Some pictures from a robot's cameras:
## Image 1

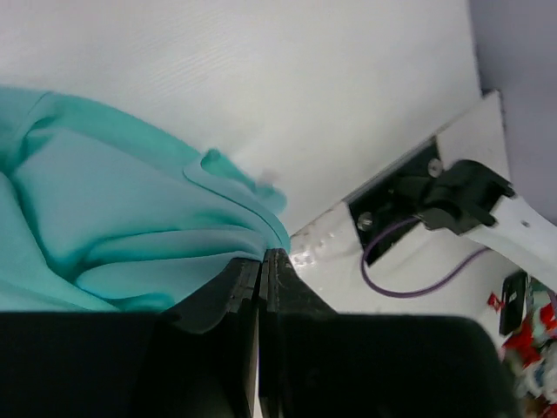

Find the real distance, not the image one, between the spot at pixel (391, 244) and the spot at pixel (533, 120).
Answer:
13.8 in.
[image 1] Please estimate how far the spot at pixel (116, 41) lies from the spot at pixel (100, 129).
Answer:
3.3 in.
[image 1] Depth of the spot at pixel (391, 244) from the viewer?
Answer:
21.7 in.
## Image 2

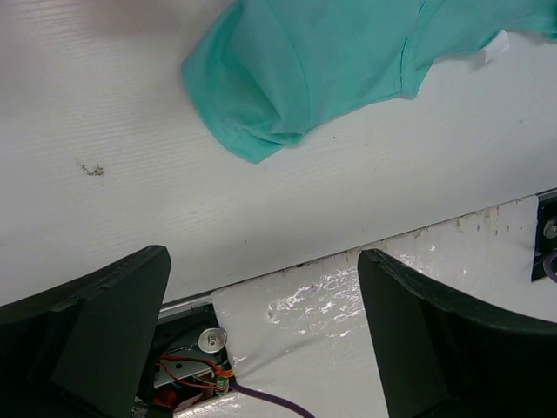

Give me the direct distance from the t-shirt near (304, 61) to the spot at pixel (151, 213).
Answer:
7.2 in.
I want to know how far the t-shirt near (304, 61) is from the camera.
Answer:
10.1 in.
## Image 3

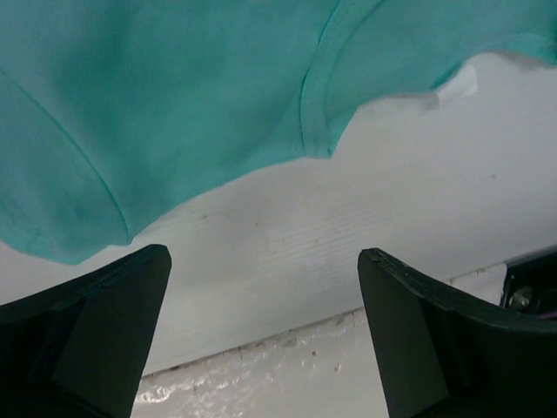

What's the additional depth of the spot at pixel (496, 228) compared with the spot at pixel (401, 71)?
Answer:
4.5 in.
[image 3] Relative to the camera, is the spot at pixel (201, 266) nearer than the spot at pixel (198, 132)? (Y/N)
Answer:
N.
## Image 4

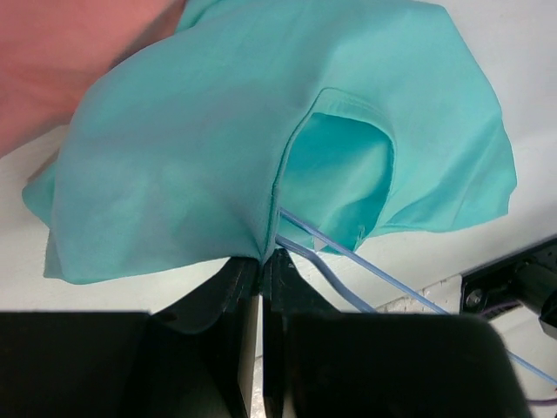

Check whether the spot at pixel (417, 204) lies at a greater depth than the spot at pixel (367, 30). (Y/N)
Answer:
Y.
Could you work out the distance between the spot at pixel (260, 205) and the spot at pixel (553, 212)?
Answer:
19.8 in.
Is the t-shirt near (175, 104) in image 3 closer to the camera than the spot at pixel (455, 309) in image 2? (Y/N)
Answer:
N.
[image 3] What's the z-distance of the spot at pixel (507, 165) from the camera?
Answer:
10.5 in.
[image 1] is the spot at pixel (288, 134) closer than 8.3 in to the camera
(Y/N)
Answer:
N.
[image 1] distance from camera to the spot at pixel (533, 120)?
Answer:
23.5 in.
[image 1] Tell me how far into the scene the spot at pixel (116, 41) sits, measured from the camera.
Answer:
12.1 in.
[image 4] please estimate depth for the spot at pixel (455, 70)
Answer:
11.6 in.
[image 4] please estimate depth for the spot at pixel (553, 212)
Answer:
18.3 in.
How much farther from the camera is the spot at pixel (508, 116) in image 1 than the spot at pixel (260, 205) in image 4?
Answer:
18.9 in.
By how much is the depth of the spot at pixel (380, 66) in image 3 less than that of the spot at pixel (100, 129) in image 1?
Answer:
5.0 in.
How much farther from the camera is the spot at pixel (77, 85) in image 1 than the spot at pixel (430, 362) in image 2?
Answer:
8.6 in.
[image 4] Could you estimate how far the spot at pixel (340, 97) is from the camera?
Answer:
9.4 in.
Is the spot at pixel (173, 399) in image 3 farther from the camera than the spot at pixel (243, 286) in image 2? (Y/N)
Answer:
N.
